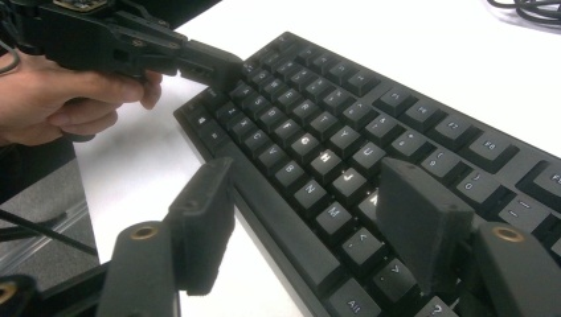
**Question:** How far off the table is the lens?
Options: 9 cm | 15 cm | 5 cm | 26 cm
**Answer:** 15 cm

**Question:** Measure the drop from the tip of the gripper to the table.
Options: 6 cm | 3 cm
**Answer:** 6 cm

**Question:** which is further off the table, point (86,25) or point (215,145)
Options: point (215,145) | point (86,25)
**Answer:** point (86,25)

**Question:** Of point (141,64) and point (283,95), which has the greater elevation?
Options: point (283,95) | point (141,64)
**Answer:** point (141,64)

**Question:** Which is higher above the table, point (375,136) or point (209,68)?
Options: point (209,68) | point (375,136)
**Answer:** point (209,68)

